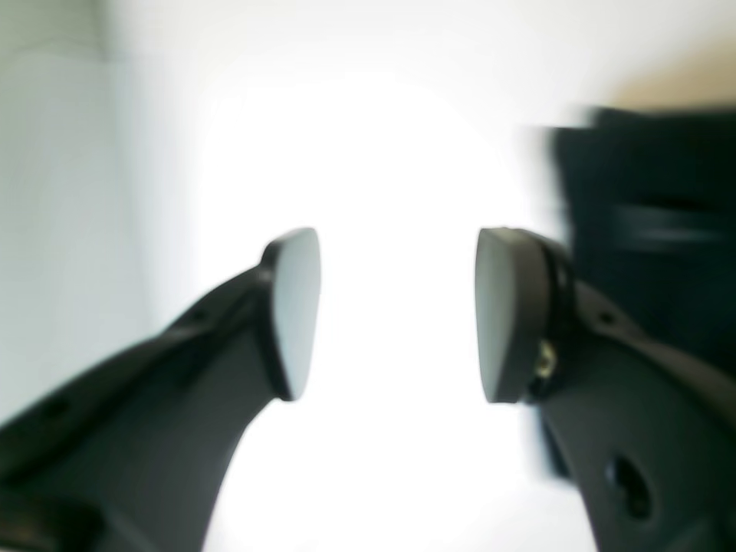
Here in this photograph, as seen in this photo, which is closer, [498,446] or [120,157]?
[498,446]

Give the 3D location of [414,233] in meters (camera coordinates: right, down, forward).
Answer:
(0.031, -0.028, 0.269)

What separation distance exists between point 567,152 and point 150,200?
501 mm

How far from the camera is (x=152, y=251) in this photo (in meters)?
0.557

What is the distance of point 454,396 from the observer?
0.894 ft

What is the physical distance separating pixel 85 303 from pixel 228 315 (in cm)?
52.2

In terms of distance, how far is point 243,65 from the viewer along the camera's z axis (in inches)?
14.49

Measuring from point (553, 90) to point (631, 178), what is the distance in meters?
0.056

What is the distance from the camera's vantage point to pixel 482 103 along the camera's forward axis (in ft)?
0.722

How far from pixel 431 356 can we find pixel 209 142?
312 millimetres

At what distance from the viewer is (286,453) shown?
1.410ft

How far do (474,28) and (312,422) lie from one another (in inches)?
13.21

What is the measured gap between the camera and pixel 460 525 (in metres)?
0.290

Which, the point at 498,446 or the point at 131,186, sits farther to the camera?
the point at 131,186

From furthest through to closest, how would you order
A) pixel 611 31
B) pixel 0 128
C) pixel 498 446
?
pixel 0 128, pixel 498 446, pixel 611 31

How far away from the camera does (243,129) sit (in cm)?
37.8

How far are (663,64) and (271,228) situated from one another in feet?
0.982

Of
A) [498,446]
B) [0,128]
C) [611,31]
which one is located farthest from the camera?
[0,128]

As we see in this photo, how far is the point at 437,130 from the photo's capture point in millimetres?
243

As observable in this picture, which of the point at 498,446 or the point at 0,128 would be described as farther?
the point at 0,128

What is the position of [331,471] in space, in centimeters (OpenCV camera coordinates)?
(-3.3, 17.9, 38.4)

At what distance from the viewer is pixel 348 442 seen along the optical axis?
0.360m

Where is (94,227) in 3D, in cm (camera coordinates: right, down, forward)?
(-31.5, -5.6, 51.0)
